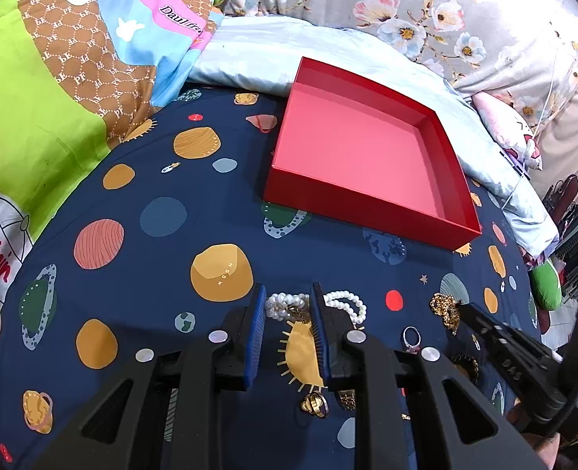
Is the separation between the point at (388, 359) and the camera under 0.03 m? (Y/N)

N

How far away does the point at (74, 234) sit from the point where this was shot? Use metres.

Roughly 0.150 m.

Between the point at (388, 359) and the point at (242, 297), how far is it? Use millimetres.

Just about 118 mm.

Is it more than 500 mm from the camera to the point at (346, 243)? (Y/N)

N

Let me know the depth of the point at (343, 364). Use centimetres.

Maybe 7.0 cm.

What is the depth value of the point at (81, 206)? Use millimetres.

The depth is 166 mm.

